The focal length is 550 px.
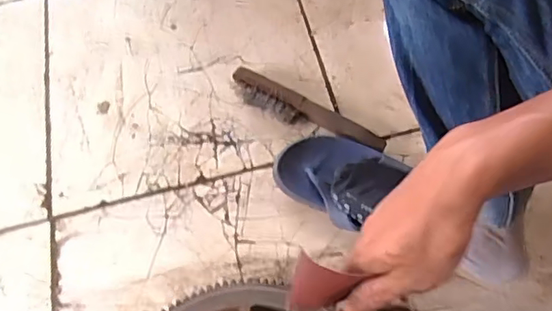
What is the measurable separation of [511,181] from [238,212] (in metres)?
0.439

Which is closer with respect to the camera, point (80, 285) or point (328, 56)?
point (80, 285)

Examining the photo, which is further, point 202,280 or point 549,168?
point 202,280

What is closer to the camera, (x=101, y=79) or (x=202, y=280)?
(x=202, y=280)

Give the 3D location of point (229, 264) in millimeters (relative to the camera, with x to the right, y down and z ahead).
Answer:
(-57, 133, 693)

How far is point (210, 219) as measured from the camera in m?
0.723

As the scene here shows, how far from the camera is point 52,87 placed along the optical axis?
827 millimetres

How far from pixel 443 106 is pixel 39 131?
22.89 inches

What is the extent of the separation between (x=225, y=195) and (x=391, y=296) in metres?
0.400

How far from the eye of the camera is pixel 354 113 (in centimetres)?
77.4

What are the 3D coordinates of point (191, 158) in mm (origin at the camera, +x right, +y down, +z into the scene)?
(-115, 3, 760)

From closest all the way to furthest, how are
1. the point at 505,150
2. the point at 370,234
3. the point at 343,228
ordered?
the point at 505,150
the point at 370,234
the point at 343,228

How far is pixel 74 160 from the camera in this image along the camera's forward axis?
0.771 m

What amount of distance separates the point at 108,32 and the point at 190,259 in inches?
15.40

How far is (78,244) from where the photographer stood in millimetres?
718

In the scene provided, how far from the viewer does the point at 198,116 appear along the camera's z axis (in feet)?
2.582

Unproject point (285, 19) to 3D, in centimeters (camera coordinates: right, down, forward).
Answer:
(1.5, -21.7, 85.3)

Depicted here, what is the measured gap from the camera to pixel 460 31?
0.414m

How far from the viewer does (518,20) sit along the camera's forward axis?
37.5 cm

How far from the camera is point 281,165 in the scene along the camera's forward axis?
0.716 metres

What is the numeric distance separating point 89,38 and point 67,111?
0.127 meters

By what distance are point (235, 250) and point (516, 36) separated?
1.444ft

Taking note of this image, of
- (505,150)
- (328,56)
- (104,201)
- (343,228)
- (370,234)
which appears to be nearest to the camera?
(505,150)
